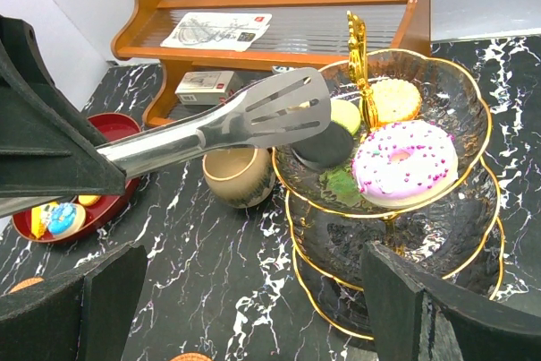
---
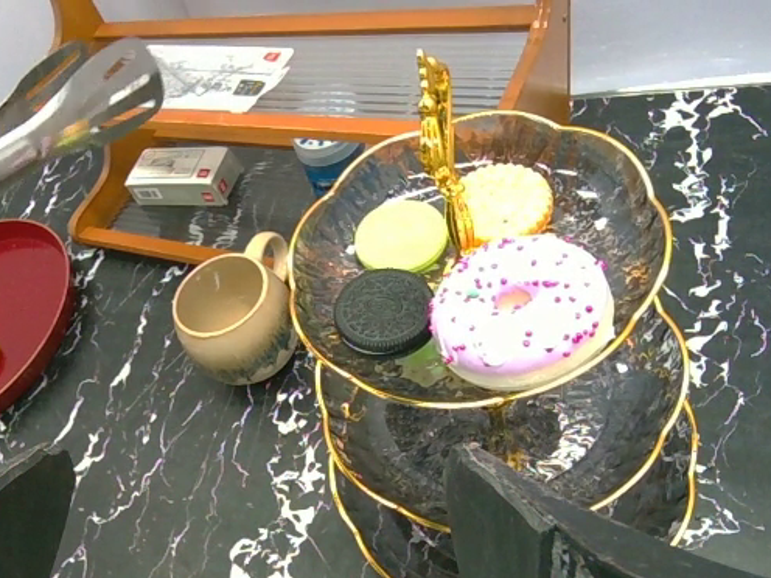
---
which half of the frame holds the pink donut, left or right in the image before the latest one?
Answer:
Right
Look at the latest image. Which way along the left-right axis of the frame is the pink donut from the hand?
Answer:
Right
